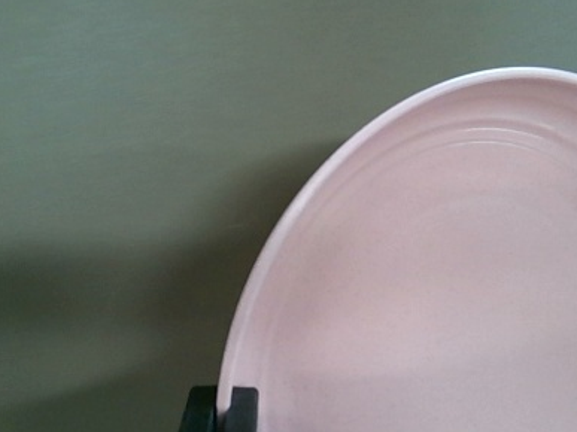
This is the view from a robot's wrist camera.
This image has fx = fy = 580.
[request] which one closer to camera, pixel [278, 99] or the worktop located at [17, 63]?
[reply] The worktop located at [17, 63] sits closer.
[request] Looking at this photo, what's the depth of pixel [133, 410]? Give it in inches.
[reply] Its depth is about 8.6 inches.
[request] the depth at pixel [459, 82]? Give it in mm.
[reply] Roughly 169 millimetres from the viewpoint.
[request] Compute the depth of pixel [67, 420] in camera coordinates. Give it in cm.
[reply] It's 21.0 centimetres away.
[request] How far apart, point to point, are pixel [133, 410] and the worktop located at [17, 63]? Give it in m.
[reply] I get 0.135 metres.
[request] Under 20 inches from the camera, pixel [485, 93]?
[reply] yes
